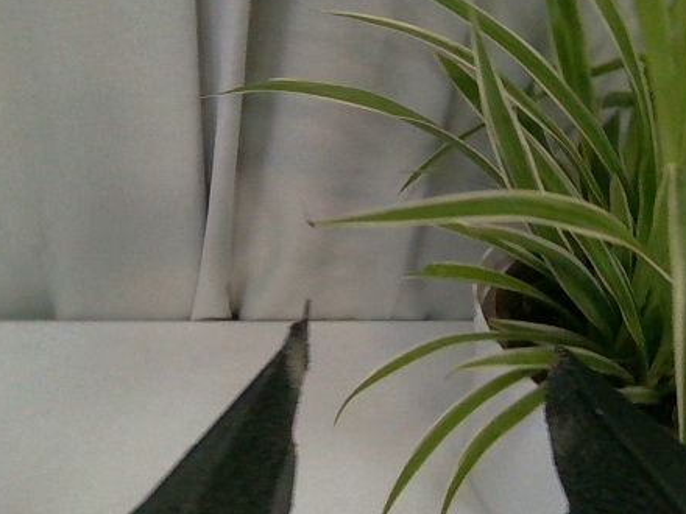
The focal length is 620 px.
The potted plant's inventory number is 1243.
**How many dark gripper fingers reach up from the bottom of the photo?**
Two

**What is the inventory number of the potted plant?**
1243

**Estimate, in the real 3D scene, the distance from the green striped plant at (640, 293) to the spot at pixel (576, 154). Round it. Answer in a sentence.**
The distance separating the green striped plant at (640, 293) and the spot at pixel (576, 154) is roughly 3 inches.

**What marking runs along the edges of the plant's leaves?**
The green leaves have pale, creamy stripes along their edges.

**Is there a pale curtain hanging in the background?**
Yes, there is

